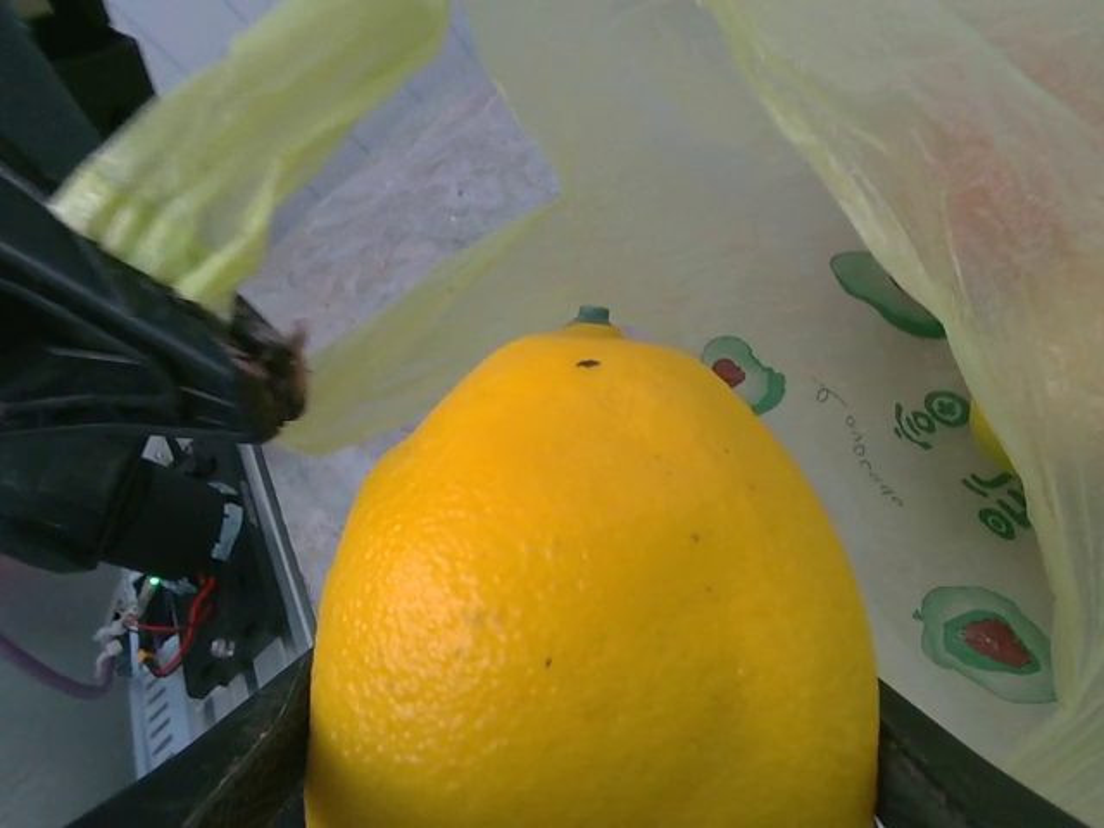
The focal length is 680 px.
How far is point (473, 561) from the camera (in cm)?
6.8
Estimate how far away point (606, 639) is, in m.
0.064
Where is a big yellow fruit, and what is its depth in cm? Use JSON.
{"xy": [592, 621], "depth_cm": 6.5}
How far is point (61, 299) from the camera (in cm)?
8.4
